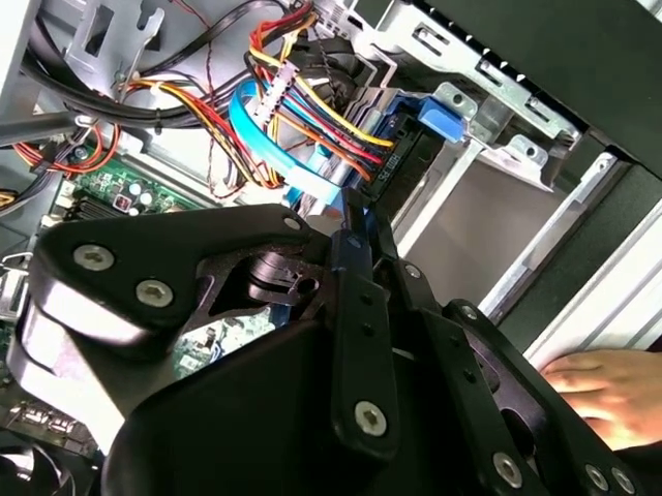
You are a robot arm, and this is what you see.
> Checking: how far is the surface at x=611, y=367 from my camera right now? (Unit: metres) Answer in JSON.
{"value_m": 0.373}
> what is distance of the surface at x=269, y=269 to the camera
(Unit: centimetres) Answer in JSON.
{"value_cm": 11.0}
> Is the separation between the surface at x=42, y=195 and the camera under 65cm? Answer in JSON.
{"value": true}
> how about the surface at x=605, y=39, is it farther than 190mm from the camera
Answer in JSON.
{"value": false}
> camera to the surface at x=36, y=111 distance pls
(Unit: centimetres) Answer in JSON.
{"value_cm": 24.1}
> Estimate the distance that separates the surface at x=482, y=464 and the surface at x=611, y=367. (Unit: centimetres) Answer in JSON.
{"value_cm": 39.6}
